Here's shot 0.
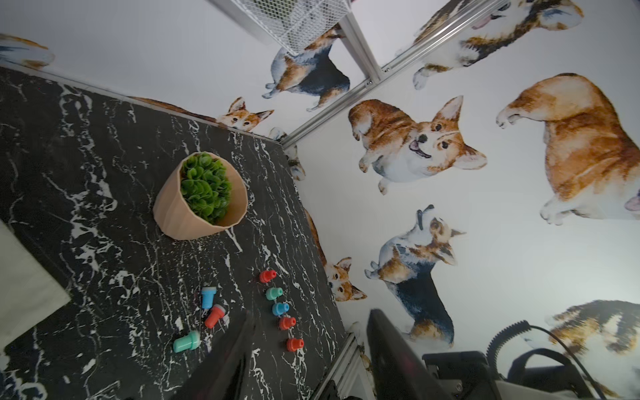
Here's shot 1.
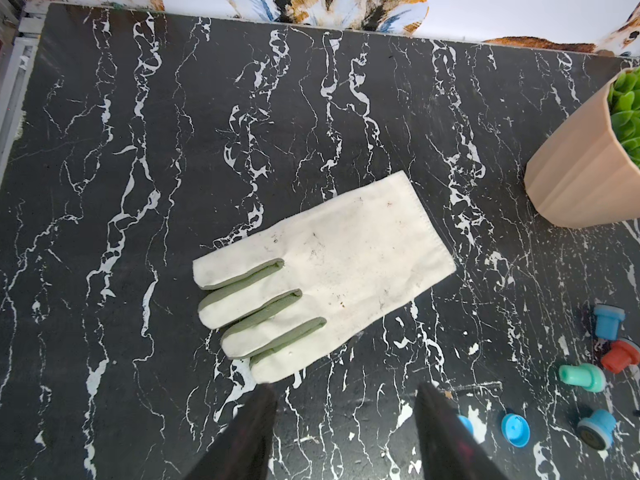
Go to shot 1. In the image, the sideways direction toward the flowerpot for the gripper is right.
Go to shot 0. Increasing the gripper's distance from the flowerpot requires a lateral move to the right.
